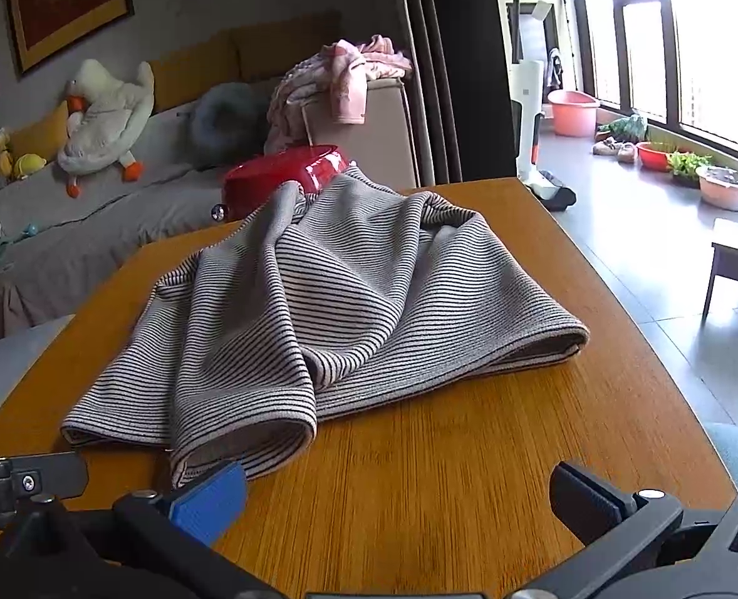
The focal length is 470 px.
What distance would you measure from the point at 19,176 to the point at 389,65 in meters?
1.800

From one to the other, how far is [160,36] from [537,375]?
2070 mm

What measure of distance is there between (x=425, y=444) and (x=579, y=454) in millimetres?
76

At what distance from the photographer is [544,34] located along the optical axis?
11.292 ft

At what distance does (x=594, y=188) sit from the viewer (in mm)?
2169

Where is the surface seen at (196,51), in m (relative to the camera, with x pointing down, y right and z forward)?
(-1.031, -0.707, 1.625)

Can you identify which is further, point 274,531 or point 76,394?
point 76,394

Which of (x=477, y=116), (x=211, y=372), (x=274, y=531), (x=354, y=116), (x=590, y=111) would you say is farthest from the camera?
(x=590, y=111)

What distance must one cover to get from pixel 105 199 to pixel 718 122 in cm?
319.0

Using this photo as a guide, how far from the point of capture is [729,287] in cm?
121.1

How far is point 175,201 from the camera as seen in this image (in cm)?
125.9

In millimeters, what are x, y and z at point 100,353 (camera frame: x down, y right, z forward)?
(43, -249, 380)

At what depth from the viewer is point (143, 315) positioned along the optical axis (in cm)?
39.3

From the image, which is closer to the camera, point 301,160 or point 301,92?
point 301,160

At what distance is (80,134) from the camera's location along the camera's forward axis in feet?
5.237

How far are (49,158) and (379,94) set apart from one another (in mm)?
1662

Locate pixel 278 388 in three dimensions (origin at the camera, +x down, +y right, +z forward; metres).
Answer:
(0.043, -0.045, 0.224)

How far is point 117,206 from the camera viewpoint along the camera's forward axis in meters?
1.457

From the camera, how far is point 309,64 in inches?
41.90

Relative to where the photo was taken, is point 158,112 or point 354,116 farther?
point 158,112

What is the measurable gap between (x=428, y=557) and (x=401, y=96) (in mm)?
1030

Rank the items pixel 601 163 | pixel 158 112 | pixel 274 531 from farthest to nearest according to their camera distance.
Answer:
1. pixel 601 163
2. pixel 158 112
3. pixel 274 531

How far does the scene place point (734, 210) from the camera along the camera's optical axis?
1.671 meters
